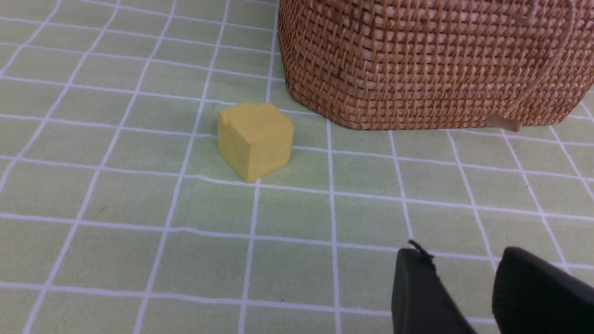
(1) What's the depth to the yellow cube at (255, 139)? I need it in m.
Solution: 0.246
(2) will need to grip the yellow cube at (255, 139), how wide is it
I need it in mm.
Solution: 49
